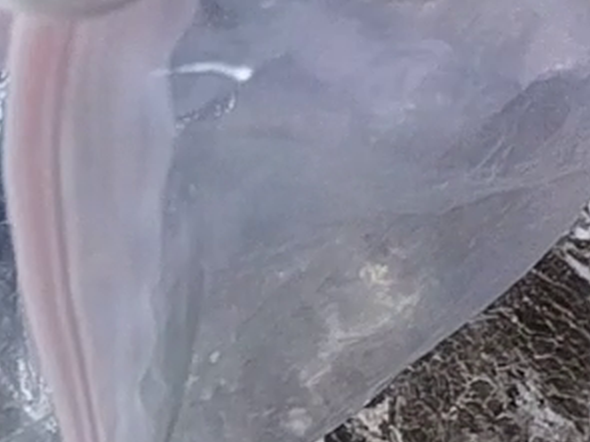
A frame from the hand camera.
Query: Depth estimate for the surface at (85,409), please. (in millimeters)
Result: 78 mm or so.
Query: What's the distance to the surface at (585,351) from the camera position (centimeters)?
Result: Estimated at 26.4 cm.
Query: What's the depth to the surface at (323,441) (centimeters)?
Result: Somewhere near 29.3 cm.
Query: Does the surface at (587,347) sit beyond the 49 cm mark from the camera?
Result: no
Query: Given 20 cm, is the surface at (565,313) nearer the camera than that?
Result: no
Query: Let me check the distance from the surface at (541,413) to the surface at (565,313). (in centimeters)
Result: It comes to 4.2 cm.
